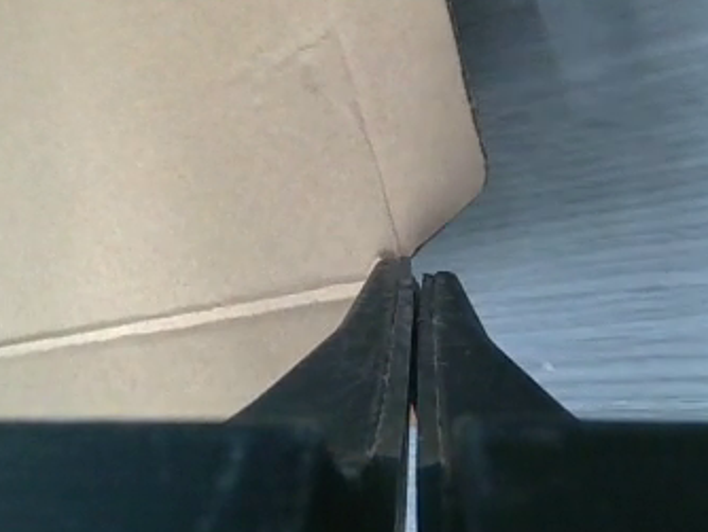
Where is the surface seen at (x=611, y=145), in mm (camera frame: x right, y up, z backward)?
(50, 24, -157)

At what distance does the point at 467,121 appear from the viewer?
6.08 inches

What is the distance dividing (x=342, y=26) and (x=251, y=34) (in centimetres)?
2.3

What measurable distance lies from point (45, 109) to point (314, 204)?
81 mm

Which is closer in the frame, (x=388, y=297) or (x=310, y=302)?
(x=388, y=297)

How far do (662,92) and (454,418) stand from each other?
9.3cm

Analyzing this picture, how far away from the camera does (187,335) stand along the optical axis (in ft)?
0.682

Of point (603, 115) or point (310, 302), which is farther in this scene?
point (310, 302)

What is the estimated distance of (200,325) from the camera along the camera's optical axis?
20.5 centimetres

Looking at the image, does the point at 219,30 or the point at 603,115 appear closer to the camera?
the point at 603,115

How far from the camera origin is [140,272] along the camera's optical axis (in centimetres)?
21.0

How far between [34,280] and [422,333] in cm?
15.3

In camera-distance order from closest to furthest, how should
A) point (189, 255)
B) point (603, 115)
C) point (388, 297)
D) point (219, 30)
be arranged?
point (388, 297) → point (603, 115) → point (219, 30) → point (189, 255)

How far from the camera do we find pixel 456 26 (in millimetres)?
162

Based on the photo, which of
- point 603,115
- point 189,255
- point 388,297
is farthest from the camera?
point 189,255

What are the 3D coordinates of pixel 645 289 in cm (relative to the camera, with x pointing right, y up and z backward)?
(6.0, -0.5, -16.7)

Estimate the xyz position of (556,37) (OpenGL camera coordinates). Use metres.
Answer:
(0.039, 0.044, -0.153)

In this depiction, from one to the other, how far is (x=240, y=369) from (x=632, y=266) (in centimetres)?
9.4

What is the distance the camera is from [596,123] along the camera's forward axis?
156 mm

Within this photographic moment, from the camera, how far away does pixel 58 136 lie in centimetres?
21.3

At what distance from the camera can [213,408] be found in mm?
210

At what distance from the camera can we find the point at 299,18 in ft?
0.548
